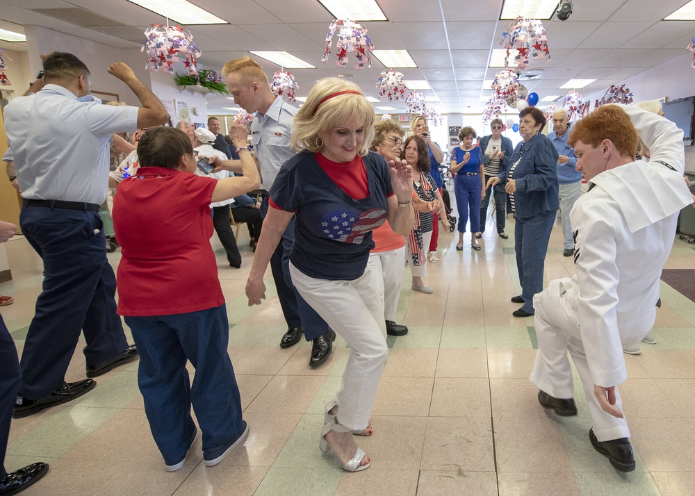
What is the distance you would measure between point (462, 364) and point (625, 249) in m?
1.46

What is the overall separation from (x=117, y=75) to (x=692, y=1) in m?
7.02

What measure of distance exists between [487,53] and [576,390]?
8.00 metres

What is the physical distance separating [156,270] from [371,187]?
906mm

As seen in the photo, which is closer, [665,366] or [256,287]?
[256,287]

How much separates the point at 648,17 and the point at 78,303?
7832mm

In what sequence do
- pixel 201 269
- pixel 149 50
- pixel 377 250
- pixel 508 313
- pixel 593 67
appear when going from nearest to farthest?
pixel 201 269, pixel 377 250, pixel 508 313, pixel 149 50, pixel 593 67

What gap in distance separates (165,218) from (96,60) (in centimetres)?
826

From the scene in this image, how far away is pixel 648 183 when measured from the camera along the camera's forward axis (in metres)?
1.72

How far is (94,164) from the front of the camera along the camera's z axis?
8.70ft

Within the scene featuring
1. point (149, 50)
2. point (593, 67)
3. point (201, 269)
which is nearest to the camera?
point (201, 269)

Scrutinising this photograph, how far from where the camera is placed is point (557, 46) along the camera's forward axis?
8.46m

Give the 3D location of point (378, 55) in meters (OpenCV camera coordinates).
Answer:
(0.60, -3.76, 9.29)

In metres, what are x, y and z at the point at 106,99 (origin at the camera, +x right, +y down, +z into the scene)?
(-4.42, -2.72, 8.73)

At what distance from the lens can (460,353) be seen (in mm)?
3098

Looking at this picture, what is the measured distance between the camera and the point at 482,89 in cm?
1456

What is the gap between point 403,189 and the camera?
2.02 meters

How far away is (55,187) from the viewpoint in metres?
2.56

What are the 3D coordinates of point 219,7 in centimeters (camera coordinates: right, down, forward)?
(-165, -312, 618)

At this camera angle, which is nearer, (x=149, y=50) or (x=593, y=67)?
(x=149, y=50)

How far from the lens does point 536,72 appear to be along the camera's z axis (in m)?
10.8

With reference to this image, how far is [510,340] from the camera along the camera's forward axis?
10.7ft

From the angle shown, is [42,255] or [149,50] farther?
[149,50]
